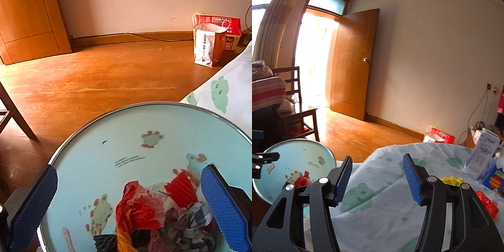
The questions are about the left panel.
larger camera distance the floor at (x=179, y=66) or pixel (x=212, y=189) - the floor at (x=179, y=66)
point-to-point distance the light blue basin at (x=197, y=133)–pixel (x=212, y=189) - 16 centimeters
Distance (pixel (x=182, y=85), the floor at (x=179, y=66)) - 21 centimeters
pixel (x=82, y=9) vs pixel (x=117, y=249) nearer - pixel (x=117, y=249)
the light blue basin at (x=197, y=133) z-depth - 25 centimeters
